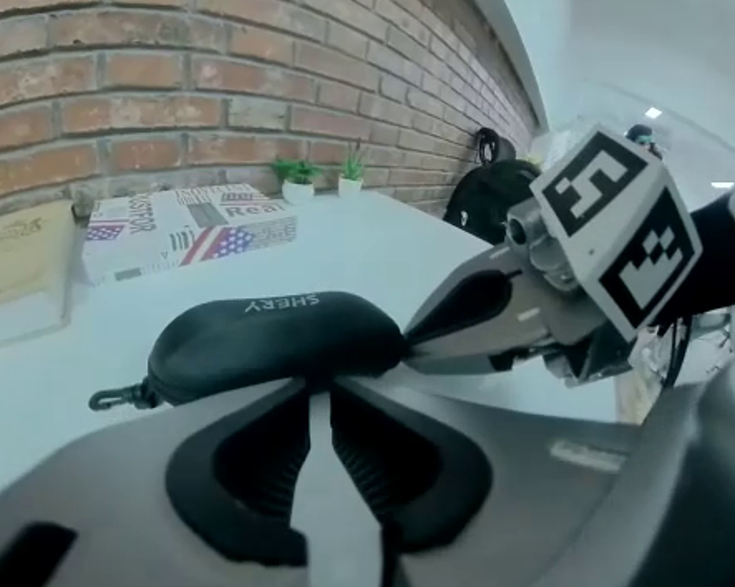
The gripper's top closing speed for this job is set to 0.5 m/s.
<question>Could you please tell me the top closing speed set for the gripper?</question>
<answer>0.5 m/s</answer>
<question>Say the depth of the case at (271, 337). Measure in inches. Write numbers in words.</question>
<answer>Five inches</answer>
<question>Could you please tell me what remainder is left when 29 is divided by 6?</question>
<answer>The remainder is 5.</answer>
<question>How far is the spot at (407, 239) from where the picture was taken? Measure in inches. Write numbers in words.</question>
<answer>Seventeen inches</answer>
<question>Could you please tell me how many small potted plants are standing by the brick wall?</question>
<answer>There are two small potted plants by the wall.</answer>
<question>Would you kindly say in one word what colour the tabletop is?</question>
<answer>White</answer>
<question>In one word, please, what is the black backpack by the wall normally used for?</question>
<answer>Carrying</answer>
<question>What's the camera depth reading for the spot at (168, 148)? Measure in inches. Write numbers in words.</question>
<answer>Ten inches</answer>
